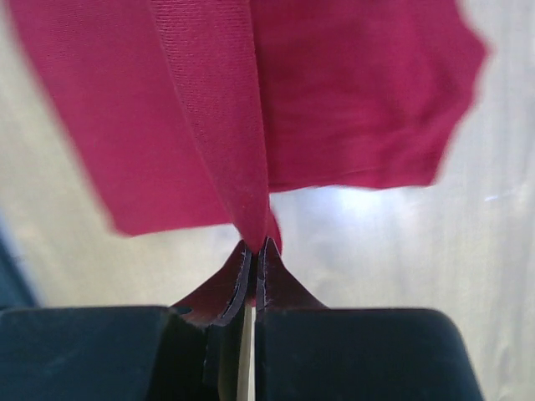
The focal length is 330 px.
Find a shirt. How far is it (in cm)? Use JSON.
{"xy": [359, 100], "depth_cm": 20.1}
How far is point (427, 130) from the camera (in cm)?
20.6
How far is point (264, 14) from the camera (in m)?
0.182
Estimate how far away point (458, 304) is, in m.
0.266
